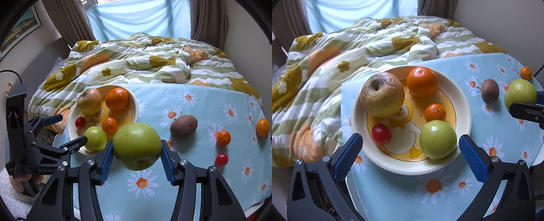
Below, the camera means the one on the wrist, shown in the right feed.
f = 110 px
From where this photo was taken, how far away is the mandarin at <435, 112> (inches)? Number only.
6.8

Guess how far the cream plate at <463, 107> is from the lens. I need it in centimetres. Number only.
18.6

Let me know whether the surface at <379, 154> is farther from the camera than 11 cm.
yes

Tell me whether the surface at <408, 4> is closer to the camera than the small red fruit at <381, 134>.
no

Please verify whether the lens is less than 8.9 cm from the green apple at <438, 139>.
no

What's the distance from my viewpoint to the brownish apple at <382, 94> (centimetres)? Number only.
15.1

